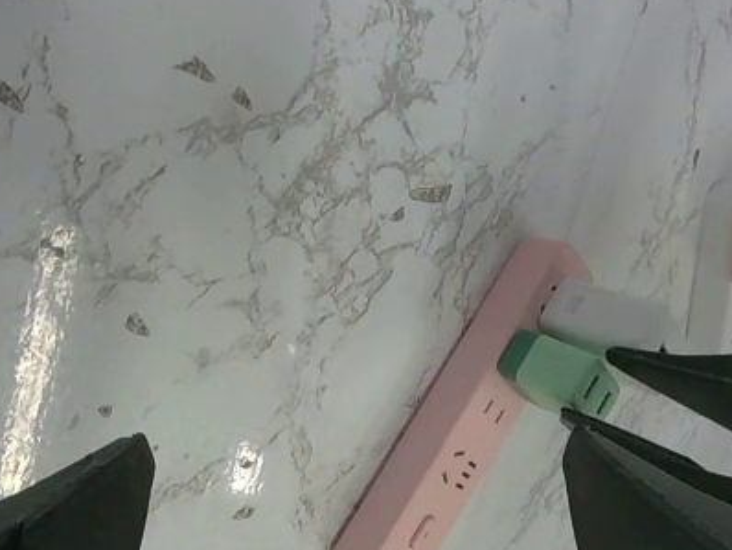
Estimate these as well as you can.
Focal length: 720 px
**Question:** If a box is put right beside the pink power strip on its left-hand side in the picture, is it horizontally closer to the white plug than the pink power strip is?
**Answer:** No.

**Question:** Is it true that the green adapter is anywhere but the right half of the image?
**Answer:** No.

**Question:** If the wrist camera rolled 180 degrees about its lens axis, on which side of the pink power strip would the green adapter appear, left or right?
**Answer:** Left.

**Question:** Which side of the white plug do I put my fingers on to slide it farther from the gripper, left or right, in the camera view?
**Answer:** Left.

**Question:** Which side of the photo, bottom or top, should a crop start from so that the pink power strip disappears before the white plug?
**Answer:** Bottom.

**Question:** Suppose the image is a map with north at the bottom. Is the pink power strip north of the white plug?
**Answer:** Yes.

